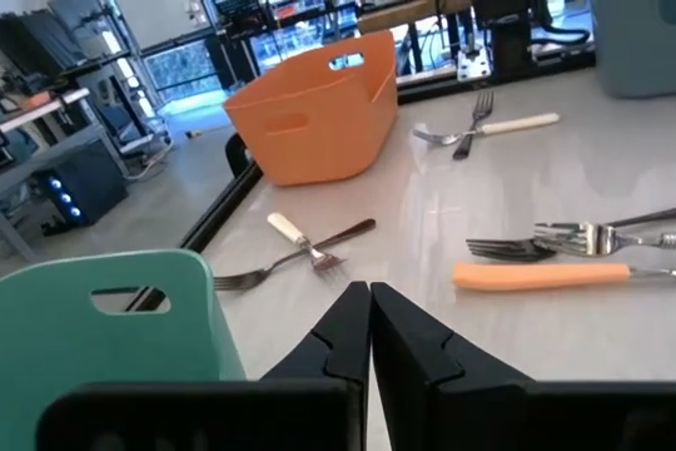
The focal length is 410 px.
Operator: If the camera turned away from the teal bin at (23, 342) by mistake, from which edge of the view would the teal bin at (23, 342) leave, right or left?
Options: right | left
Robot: left
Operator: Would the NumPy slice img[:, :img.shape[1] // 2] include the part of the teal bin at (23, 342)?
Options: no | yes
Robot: yes
